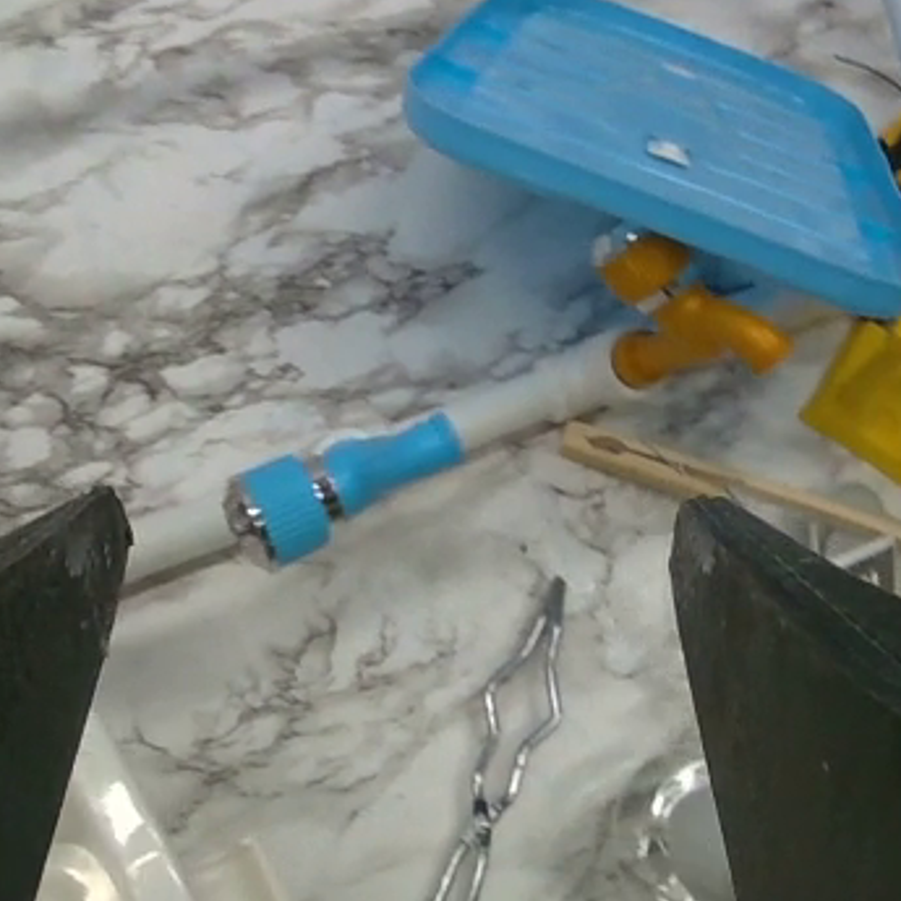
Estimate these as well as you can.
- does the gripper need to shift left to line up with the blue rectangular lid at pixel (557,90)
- No.
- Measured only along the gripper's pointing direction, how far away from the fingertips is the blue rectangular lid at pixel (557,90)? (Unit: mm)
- About 361 mm, forward only.
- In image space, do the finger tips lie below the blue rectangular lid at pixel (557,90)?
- Yes.
